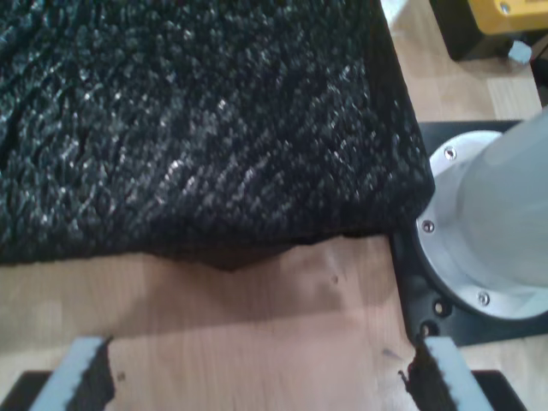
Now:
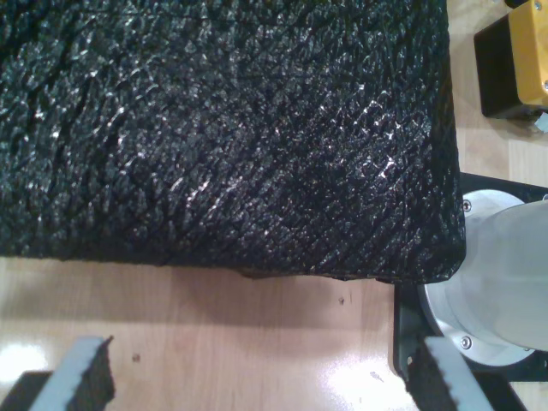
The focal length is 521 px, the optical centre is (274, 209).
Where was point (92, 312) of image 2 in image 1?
[67, 337]
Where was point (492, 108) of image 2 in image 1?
[459, 50]
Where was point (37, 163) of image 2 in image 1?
out of view
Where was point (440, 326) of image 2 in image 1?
[450, 286]
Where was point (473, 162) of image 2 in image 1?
[452, 110]
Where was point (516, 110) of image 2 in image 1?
[485, 45]
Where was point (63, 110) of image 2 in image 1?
out of view
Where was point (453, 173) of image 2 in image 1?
[403, 107]
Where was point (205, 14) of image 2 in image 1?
out of view
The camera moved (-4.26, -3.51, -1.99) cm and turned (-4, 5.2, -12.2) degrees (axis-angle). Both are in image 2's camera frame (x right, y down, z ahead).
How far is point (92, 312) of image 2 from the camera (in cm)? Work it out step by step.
Same point in image 1: (67, 337)
Lens distortion: small
Corrected for the turn = (67, 337) rotated by (4, -5.2, 12.2) degrees = (-6, 251)
Disparity in x = -6 - 92 = -98 px
Pixels from centre = -6 - 274 = -280 px
Depth = (focal length * move right - pixels from centre * move ahead) / disparity = (521 * (-4.26) - (-280) * (-1.99)) / (-98) = (-2219.46 - 557.2) / (-98) = -2776.66 / (-98) = 28.3 cm
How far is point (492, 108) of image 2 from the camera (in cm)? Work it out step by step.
Same point in image 1: (459, 50)
Lens distortion: small
Corrected for the turn = (459, 50) rotated by (4, -5.2, 12.2) degrees = (443, 53)
Disparity in y = 53 - 108 = -55 px
Pixels from centre = 53 - 209 = -156 px
Depth = (focal length * move down - pixels from centre * move ahead) / disparity = (521 * (-3.51) - (-156) * (-1.99)) / (-55) = (-1828.71 - 310.44) / (-55) = -2139.15 / (-55) = 38.9 cm
